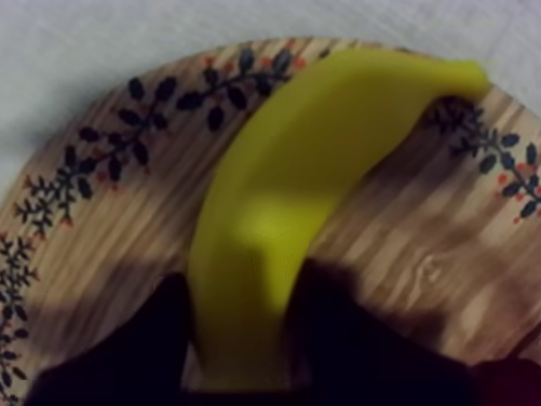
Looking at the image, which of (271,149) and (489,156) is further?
(489,156)

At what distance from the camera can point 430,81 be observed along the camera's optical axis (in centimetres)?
11.4

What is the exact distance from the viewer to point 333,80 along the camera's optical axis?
0.109 meters

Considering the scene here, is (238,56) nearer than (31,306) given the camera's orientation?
Yes

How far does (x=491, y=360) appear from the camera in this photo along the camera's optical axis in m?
0.151

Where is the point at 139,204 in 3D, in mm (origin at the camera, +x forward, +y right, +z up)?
(144, -46, -1)

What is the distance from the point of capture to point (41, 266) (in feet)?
0.489

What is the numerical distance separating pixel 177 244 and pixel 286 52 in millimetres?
75

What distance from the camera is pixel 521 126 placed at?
5.07 inches

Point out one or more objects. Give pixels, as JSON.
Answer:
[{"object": "banana", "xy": [310, 162]}]

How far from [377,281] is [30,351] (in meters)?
0.150

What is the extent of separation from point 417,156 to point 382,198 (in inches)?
0.74

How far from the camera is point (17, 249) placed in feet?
0.483

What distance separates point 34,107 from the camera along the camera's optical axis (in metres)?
0.150

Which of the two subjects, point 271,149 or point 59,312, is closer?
point 271,149

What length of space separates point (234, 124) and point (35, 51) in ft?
0.319

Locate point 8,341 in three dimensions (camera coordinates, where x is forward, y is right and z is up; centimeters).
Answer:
(15.3, -11.7, -6.3)

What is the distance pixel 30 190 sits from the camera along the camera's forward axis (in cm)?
14.1
